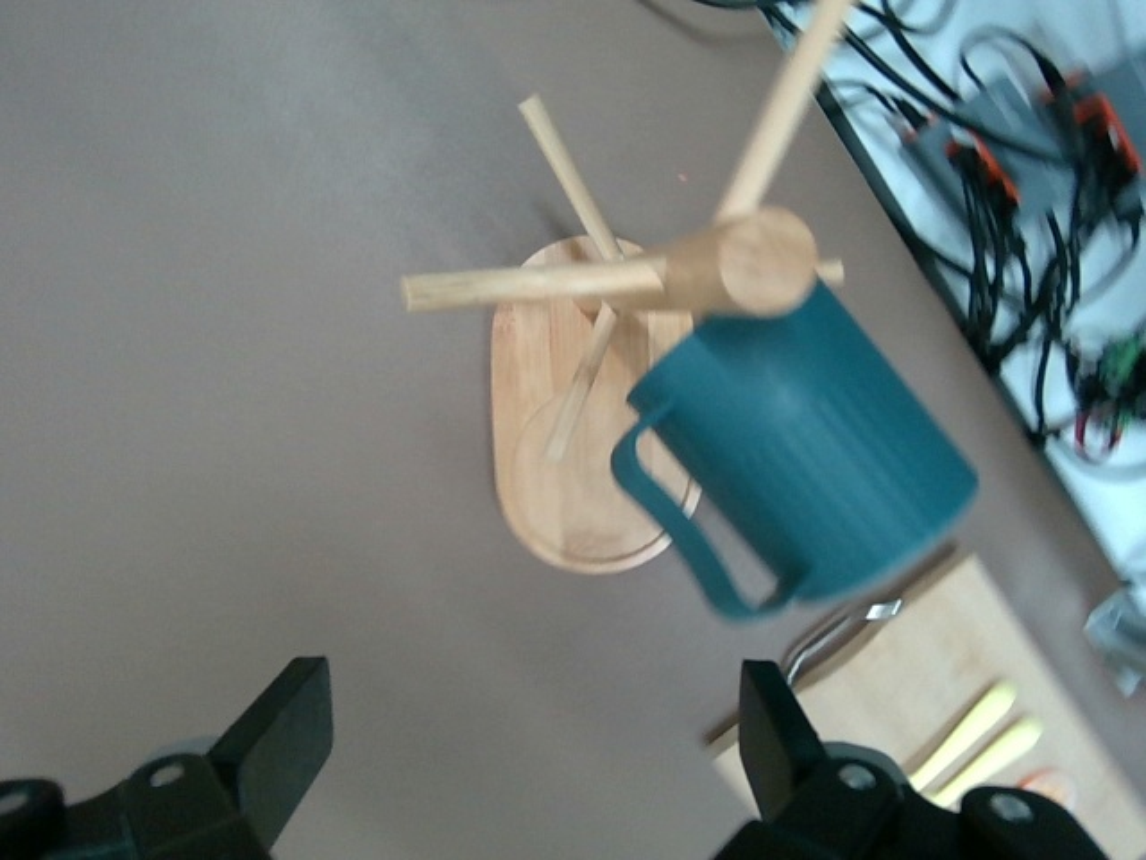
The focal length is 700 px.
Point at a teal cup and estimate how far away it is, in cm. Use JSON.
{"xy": [785, 412], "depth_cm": 21.0}
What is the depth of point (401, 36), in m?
0.399
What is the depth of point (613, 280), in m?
0.199
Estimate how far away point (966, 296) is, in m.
0.478
